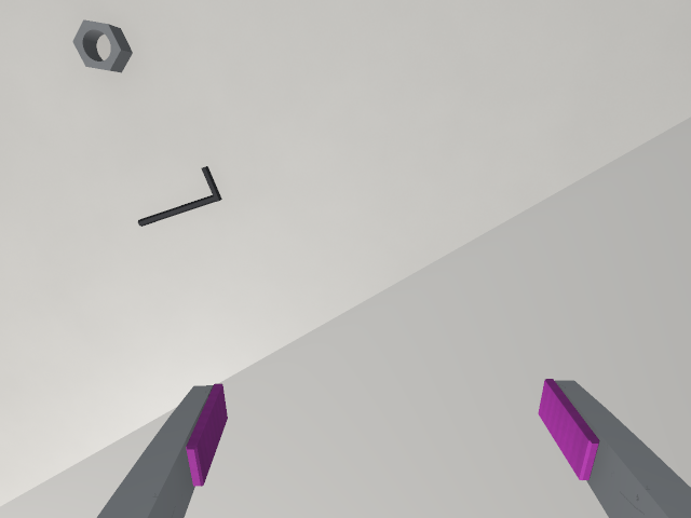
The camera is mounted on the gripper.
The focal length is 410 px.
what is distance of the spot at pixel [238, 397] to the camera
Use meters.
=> 0.262 meters
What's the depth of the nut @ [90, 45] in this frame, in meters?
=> 0.192 meters
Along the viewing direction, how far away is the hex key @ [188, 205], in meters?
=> 0.217 meters
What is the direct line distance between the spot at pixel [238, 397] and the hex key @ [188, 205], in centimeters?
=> 12.5 centimeters
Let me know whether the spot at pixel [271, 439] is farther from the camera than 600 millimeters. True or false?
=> False
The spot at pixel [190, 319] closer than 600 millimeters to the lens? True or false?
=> True
